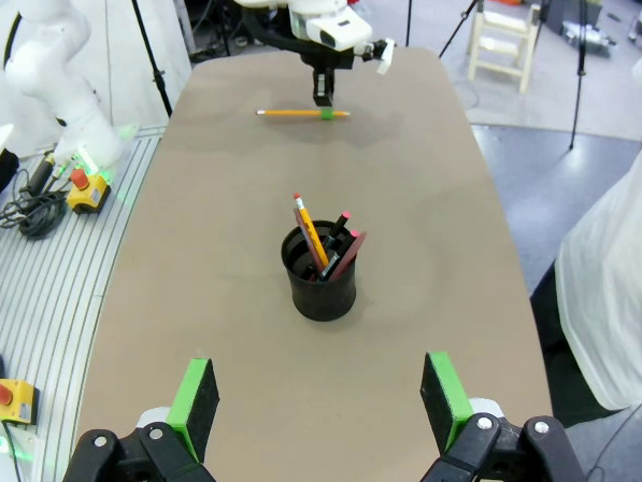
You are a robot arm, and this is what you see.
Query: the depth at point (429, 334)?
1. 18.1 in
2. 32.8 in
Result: 1
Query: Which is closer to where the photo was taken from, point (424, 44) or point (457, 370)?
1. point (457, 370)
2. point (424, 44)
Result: 1
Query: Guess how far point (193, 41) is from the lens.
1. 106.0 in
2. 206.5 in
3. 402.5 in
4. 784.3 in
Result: 1
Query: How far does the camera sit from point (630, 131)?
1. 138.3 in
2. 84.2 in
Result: 2
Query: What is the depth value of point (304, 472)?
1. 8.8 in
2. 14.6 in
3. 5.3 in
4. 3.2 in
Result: 2
